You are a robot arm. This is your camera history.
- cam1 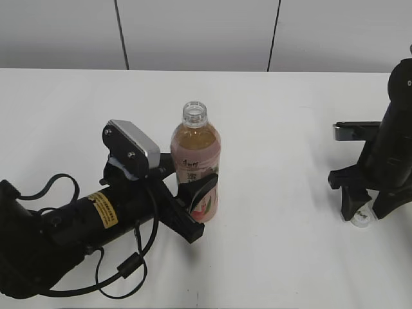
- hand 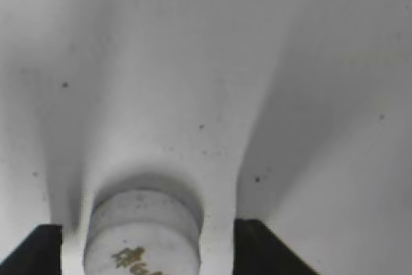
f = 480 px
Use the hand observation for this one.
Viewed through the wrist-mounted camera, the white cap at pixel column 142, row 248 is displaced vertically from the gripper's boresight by 4 millimetres up.
